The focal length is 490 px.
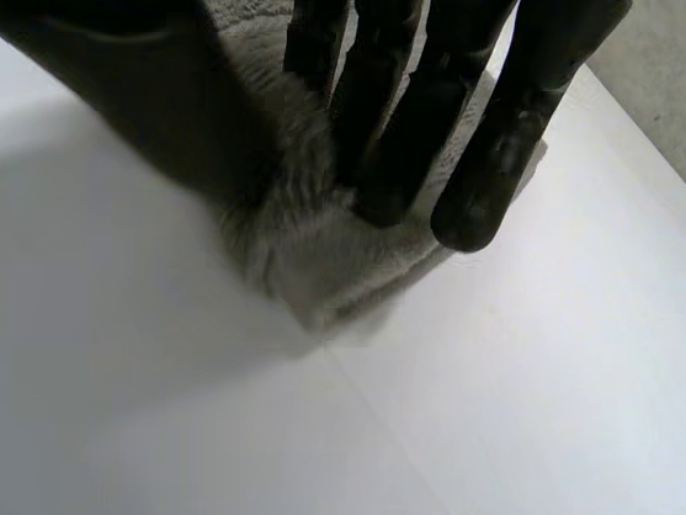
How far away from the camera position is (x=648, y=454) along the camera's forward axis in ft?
1.027

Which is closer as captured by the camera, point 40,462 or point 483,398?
point 40,462

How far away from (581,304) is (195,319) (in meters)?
0.249

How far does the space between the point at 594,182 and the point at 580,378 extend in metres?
0.162

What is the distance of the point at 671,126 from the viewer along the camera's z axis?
20.55 inches

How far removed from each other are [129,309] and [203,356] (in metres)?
0.034

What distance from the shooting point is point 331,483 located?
203mm

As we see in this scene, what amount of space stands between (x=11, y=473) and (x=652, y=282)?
412 mm

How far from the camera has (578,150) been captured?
1.271ft

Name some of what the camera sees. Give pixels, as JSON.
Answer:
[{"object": "towel", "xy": [325, 261]}]

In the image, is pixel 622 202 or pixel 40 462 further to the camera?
pixel 622 202

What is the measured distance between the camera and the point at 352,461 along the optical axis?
21.1 centimetres

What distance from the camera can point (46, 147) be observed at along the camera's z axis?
0.182 m

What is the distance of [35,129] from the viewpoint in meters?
0.182

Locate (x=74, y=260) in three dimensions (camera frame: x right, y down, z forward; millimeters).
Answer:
(-101, 1, 176)

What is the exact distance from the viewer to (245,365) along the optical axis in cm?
19.9

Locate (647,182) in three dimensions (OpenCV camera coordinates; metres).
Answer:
(0.273, -0.067, 0.444)
